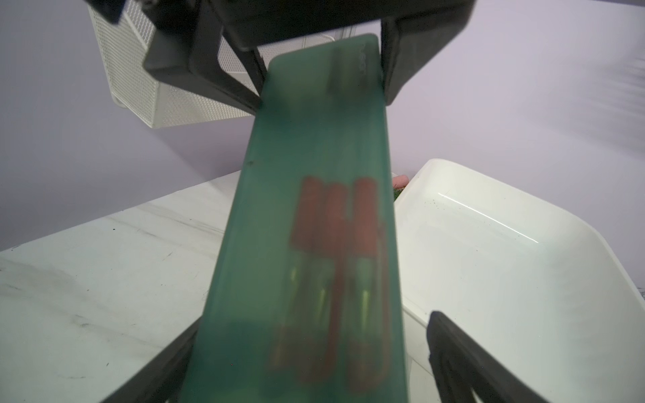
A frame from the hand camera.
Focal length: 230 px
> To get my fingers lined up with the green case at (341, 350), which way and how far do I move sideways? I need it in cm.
My estimate is 0.6 cm right.
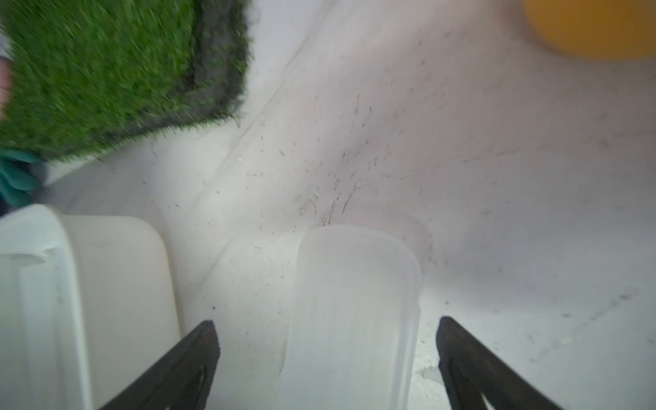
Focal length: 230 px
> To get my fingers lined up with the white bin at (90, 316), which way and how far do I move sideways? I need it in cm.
My estimate is 14.4 cm left.
